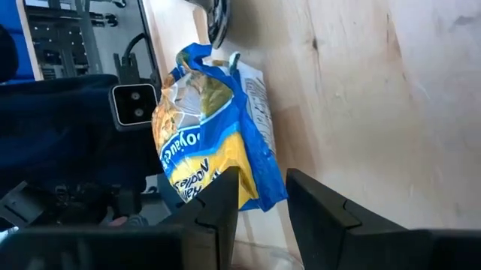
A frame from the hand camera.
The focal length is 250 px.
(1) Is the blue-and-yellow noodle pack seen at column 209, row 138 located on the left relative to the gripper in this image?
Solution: yep
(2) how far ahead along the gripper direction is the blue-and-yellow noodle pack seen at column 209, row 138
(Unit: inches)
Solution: 0.6 in
